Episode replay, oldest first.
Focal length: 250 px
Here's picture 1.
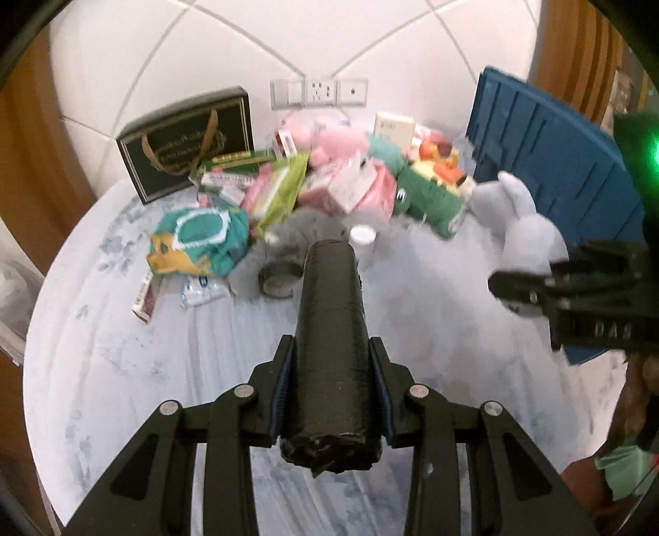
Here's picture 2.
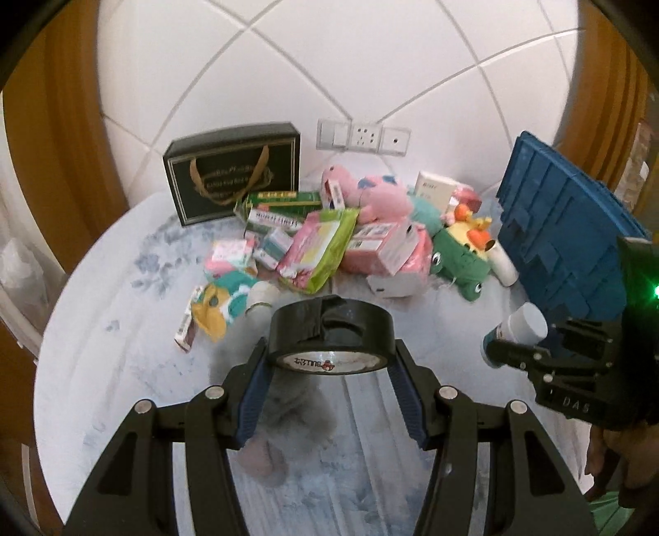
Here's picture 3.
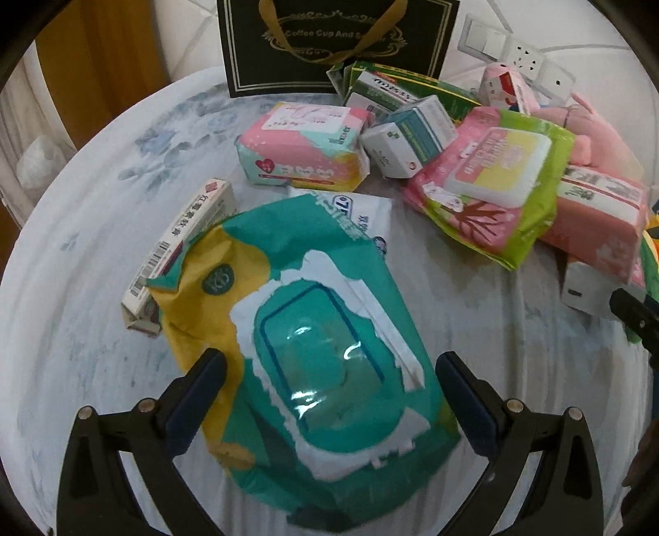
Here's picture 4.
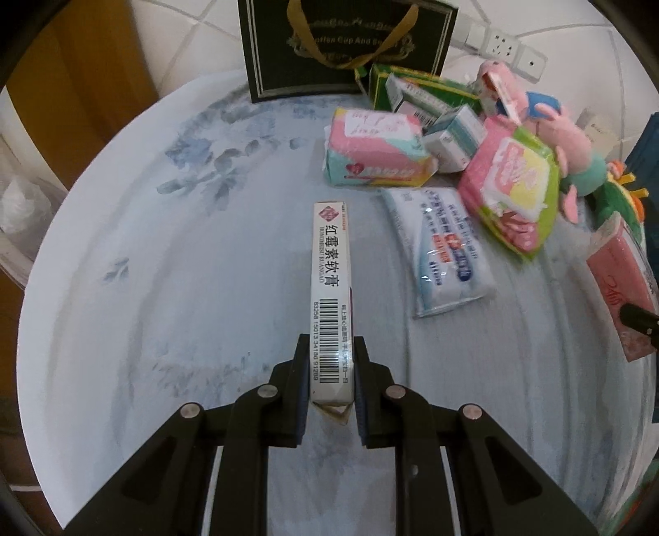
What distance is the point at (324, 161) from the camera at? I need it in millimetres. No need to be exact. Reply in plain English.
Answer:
It's 215 millimetres away.
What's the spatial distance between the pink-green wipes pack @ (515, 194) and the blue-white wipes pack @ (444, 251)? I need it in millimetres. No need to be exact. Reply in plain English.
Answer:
Estimated: 108 millimetres.
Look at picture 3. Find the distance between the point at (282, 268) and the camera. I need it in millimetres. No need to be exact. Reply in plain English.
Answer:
That's 106 millimetres.
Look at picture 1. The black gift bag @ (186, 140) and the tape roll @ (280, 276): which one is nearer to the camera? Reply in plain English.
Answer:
Should be the tape roll.
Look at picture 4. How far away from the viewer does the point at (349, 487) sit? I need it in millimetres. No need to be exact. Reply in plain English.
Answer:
That's 116 millimetres.
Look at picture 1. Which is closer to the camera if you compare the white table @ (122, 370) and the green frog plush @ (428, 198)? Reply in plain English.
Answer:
The white table is closest.
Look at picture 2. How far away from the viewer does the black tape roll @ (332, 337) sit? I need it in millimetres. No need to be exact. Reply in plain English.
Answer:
Depth: 85 millimetres.
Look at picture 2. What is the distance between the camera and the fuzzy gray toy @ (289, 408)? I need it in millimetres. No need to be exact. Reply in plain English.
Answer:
Somewhere near 289 millimetres.
